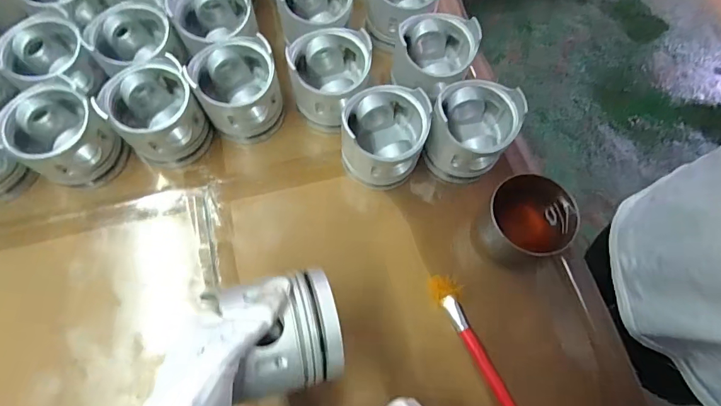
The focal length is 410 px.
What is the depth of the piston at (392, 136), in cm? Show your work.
Opposite edges: (386, 85), (386, 188)
Actual span ≈ 13.2 cm
Span in the image = 188 − 85 = 103 px
Distance = focal length × actual span / span in the image = 410 × 13.2 / 103 = 52.5 cm
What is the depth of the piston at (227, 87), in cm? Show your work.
Opposite edges: (222, 40), (248, 142)
Actual span ≈ 13.9 cm
Span in the image = √((248 − 222)² + (142 − 40)²) = 105 px
Distance = focal length × actual span / span in the image = 410 × 13.9 / 105 = 54.3 cm
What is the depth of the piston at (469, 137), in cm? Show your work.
Opposite edges: (430, 129), (521, 129)
Actual span ≈ 11.6 cm
Span in the image = 521 − 430 = 91 px
Distance = focal length × actual span / span in the image = 410 × 11.6 / 91 = 52.3 cm
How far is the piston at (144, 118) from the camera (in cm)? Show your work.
Opposite edges: (128, 66), (180, 166)
Actual span ≈ 14.5 cm
Span in the image = √((180 − 128)² + (166 − 66)²) = 113 px
Distance = focal length × actual span / span in the image = 410 × 14.5 / 113 = 52.6 cm
